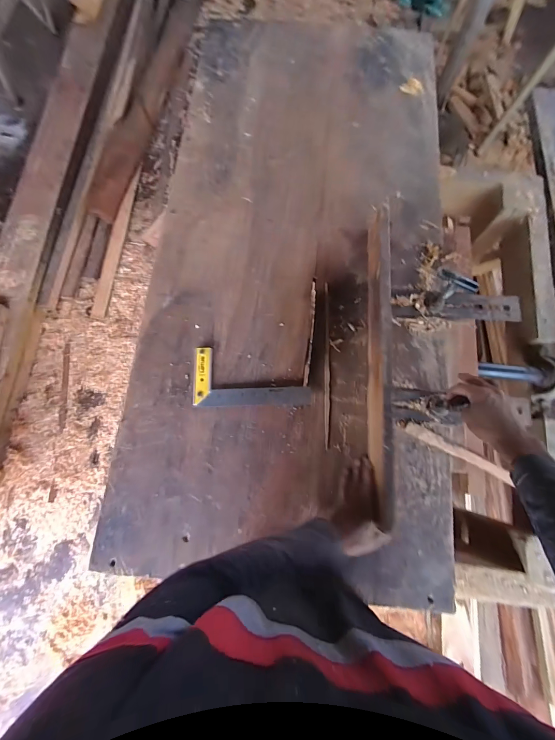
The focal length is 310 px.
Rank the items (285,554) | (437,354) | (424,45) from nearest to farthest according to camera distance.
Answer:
(285,554) < (437,354) < (424,45)

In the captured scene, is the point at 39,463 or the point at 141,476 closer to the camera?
the point at 141,476

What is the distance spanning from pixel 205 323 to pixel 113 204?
1.422 meters

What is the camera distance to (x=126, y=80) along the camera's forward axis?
1797 millimetres

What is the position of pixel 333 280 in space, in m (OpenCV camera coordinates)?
(0.136, -0.217, 0.743)

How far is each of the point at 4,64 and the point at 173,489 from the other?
2674mm

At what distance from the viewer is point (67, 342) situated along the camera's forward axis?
5.089 ft

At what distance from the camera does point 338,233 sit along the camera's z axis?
781 mm

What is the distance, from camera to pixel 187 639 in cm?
25.5

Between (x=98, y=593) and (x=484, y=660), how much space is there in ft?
5.106

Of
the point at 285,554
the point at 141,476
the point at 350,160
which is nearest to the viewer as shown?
the point at 285,554

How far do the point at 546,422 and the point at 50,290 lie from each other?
2.013 metres

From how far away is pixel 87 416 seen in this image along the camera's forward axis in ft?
4.940

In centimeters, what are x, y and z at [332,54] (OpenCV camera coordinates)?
(16.5, -95.4, 92.8)

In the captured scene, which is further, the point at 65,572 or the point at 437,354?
the point at 65,572

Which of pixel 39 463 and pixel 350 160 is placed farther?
pixel 39 463

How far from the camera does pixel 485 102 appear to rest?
1899mm

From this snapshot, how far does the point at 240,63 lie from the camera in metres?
0.925

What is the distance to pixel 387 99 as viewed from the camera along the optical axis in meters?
0.895

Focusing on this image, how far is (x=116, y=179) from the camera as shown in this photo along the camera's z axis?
1673 millimetres

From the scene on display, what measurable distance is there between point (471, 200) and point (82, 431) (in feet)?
5.981

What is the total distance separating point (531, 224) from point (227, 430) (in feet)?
3.243

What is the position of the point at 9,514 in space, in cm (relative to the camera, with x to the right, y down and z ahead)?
(-122.8, 65.9, 140.4)
